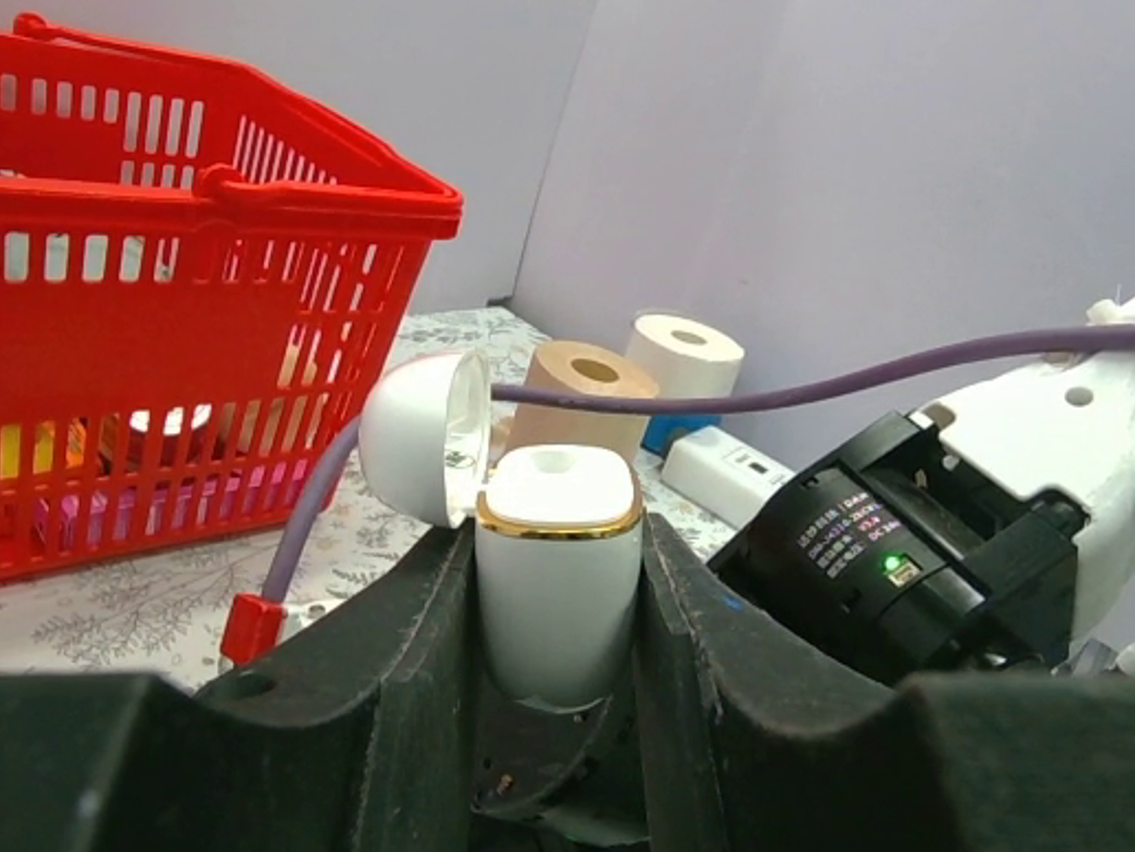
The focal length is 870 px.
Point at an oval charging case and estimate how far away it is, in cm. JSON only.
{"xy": [557, 514], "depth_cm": 11.0}
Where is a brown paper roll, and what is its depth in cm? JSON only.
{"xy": [564, 366], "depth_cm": 68.3}
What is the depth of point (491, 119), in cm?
94.7
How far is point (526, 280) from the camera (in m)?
1.10
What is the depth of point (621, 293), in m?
1.01
